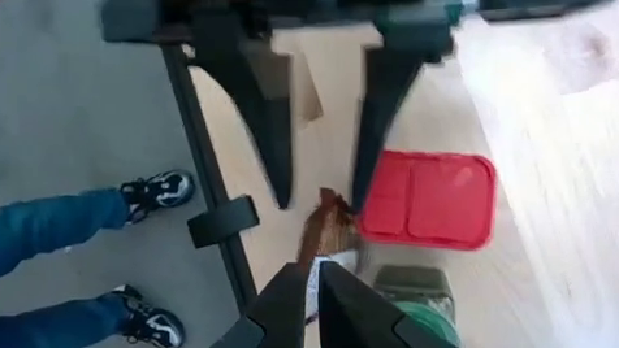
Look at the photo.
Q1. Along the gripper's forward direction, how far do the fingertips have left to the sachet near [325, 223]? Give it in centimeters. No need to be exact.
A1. 9

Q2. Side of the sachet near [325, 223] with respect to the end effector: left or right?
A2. right

